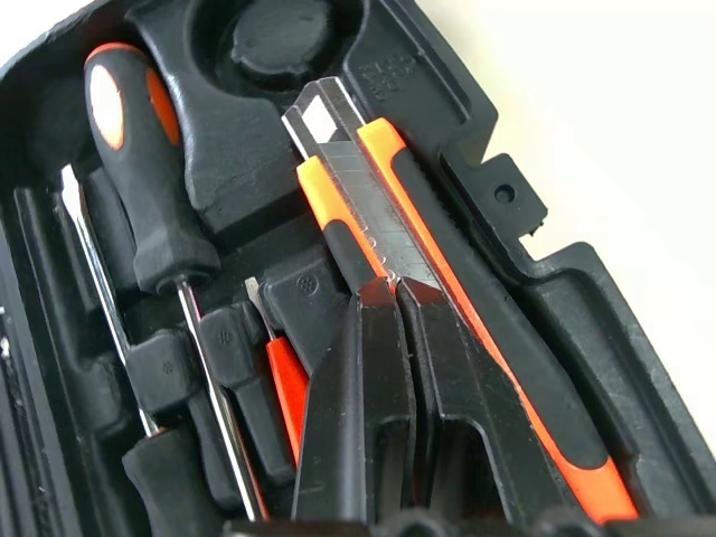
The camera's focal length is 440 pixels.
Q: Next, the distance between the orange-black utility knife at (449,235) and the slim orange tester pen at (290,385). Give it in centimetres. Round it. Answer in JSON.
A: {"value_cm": 5}
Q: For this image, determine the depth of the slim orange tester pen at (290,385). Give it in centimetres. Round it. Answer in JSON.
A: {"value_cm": 11}
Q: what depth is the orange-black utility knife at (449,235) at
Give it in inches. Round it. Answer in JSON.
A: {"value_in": 4}
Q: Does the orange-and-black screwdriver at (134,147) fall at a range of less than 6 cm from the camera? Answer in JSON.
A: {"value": false}
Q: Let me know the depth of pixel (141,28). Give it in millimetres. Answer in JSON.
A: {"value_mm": 143}
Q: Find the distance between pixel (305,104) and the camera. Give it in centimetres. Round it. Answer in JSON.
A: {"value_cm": 12}
